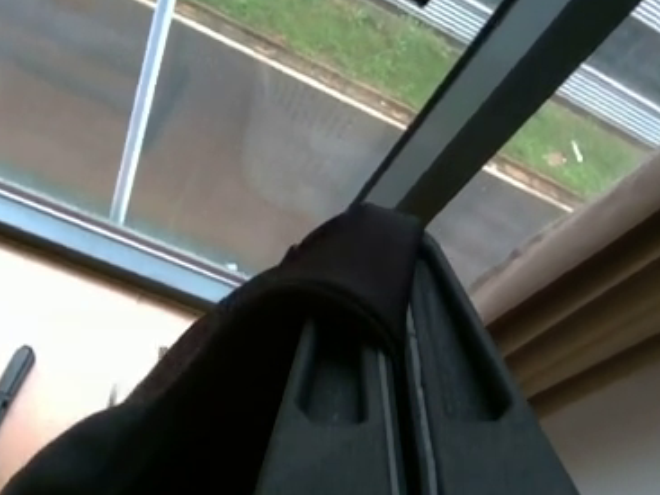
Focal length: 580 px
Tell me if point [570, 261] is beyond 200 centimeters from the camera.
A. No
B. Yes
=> A
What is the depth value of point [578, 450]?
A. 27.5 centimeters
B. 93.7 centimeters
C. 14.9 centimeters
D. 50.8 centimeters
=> B
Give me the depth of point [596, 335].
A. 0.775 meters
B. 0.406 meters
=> A
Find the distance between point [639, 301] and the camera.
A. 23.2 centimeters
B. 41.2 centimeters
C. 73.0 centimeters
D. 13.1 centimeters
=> C
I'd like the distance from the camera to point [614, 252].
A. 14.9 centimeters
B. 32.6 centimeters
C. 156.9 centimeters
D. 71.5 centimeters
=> D
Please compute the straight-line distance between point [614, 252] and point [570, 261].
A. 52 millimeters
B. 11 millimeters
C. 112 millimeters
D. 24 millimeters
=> A
